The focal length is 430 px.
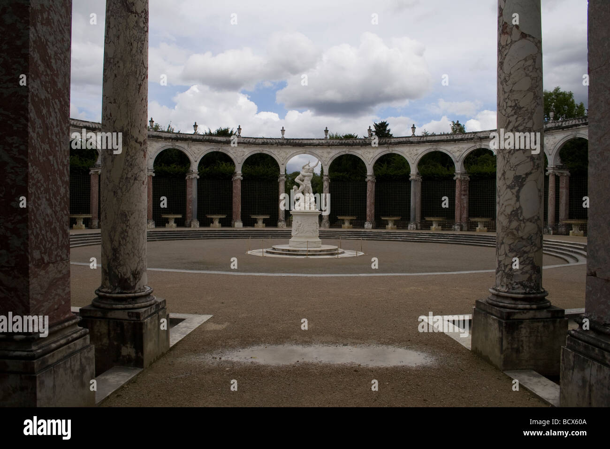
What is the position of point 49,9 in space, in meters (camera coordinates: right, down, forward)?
(-2.15, -1.81, 3.59)

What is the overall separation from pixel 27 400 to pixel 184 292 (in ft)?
21.2

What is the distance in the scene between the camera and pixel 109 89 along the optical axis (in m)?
5.35

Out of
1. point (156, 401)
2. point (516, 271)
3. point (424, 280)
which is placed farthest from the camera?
point (424, 280)

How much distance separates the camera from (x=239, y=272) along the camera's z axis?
1320cm

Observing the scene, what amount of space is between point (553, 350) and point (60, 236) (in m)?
5.57

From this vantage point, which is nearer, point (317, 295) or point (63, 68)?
point (63, 68)

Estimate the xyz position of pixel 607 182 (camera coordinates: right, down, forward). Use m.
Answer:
(2.57, -0.35, 3.64)

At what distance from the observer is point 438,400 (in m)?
4.33

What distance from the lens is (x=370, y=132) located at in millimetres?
39219

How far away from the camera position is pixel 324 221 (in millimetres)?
36844

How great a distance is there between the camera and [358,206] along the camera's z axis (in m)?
40.6

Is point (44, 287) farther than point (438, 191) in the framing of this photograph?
No

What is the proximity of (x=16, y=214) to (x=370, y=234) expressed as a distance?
28897 mm

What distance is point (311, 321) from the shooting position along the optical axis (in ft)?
24.0

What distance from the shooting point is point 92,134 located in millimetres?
29828

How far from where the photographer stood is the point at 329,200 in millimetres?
39625

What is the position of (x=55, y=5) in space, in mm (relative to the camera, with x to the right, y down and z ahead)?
(-2136, -1867, 3656)

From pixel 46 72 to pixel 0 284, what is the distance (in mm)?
1773

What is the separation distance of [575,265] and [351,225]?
23.3 m

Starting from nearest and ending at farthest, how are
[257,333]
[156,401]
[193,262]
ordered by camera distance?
[156,401]
[257,333]
[193,262]

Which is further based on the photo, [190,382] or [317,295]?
[317,295]

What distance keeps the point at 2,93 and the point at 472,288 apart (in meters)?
9.83
